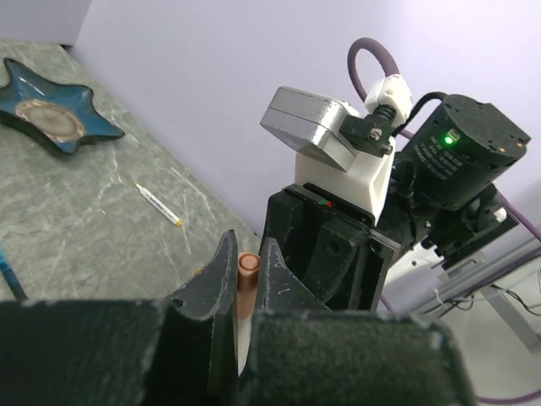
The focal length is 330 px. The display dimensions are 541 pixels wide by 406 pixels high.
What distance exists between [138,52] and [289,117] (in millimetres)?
732

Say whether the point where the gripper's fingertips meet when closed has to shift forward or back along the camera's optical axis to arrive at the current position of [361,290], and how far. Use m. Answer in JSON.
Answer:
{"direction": "forward", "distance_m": 0.045}

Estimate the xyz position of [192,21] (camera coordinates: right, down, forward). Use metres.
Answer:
(-0.161, -0.384, 0.686)

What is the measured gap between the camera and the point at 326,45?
2.042 ft

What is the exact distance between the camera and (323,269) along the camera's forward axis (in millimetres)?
174

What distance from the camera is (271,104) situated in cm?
16.8

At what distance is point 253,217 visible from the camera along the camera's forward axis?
2.625ft

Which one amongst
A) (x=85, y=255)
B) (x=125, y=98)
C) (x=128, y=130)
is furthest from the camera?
(x=125, y=98)

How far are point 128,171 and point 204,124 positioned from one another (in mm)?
216

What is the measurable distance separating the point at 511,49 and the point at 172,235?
0.651m

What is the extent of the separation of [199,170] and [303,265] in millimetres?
641

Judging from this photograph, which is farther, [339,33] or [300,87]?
[300,87]

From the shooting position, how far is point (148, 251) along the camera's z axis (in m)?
0.525

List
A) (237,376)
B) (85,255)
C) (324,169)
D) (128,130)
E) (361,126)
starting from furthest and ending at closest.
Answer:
(128,130)
(85,255)
(324,169)
(361,126)
(237,376)

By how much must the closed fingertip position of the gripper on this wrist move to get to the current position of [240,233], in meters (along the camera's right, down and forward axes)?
(-0.056, 0.044, 0.567)

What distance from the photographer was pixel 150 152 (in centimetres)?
70.1

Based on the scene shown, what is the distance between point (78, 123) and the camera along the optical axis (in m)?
0.600

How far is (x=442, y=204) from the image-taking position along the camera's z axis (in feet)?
0.705

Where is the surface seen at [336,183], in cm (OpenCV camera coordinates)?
(3.8, -1.2, 18.7)

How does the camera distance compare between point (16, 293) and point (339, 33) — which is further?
point (339, 33)

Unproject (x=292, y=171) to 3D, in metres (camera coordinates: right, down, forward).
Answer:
(0.052, -0.075, 0.730)

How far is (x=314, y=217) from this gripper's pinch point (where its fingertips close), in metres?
0.050

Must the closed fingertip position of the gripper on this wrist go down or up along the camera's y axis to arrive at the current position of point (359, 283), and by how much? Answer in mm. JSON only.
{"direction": "down", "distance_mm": 27}

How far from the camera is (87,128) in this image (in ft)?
1.980

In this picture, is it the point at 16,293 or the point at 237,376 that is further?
the point at 16,293

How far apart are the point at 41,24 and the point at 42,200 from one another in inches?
18.49

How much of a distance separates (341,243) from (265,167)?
0.593 meters
